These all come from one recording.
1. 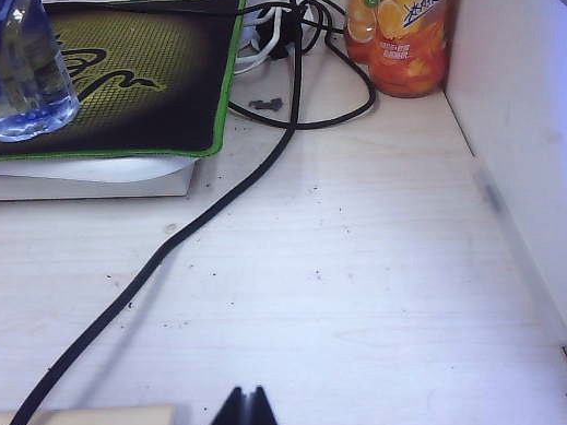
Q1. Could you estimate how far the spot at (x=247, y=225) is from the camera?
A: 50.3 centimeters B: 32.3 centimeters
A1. B

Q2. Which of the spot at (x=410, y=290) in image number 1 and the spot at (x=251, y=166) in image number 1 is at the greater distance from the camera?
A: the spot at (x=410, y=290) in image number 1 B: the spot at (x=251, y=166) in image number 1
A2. B

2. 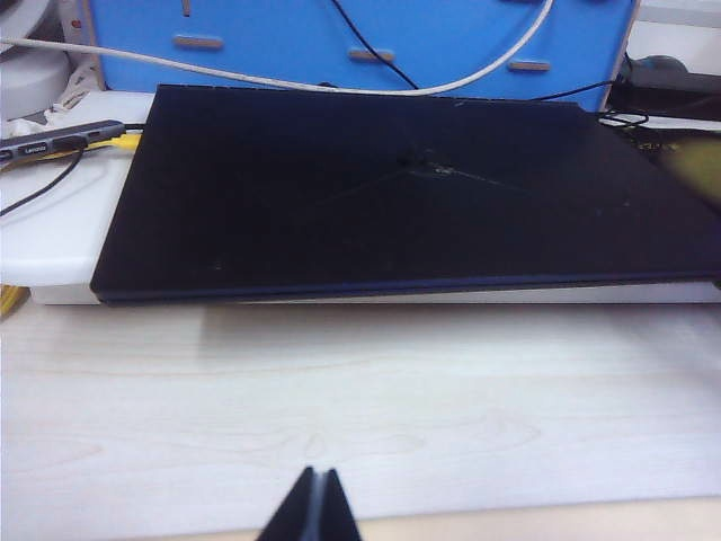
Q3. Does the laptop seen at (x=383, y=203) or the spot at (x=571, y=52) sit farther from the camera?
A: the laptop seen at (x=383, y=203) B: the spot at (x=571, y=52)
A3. B

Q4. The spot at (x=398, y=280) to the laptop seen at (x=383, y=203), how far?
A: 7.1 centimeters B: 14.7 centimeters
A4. A

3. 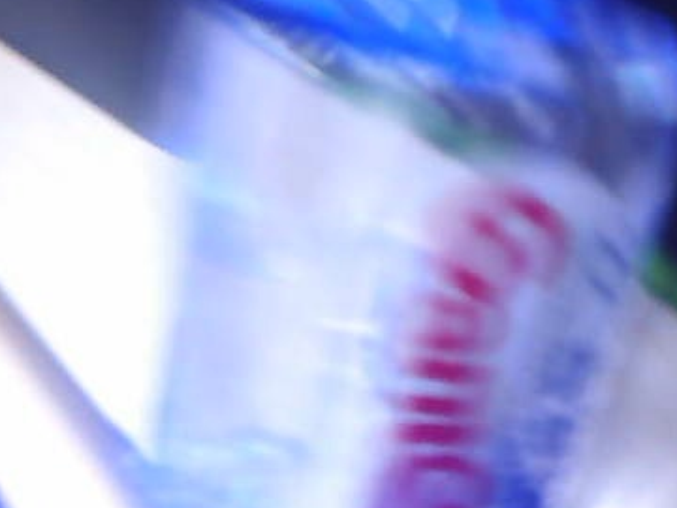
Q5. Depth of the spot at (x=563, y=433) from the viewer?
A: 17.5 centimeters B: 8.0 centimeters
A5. A

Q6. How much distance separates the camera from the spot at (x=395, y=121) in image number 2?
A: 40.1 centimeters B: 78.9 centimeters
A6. A

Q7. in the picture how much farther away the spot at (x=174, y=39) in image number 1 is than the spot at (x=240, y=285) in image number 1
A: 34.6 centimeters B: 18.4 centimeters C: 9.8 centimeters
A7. C

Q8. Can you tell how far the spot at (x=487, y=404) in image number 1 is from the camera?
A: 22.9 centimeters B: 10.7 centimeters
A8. A

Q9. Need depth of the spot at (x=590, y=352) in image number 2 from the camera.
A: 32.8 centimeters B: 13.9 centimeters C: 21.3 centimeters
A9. A

